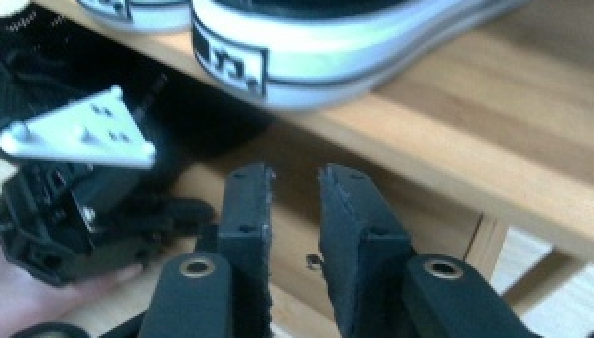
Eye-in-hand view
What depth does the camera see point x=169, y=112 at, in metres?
0.306 metres.
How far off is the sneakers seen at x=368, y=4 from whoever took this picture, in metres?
Approximately 0.131 metres.
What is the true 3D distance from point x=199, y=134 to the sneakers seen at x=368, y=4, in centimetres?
22.8 centimetres
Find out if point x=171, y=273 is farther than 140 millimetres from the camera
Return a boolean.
False
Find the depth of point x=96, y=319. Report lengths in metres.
0.273 metres, roughly.
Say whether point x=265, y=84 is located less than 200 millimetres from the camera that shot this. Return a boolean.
True
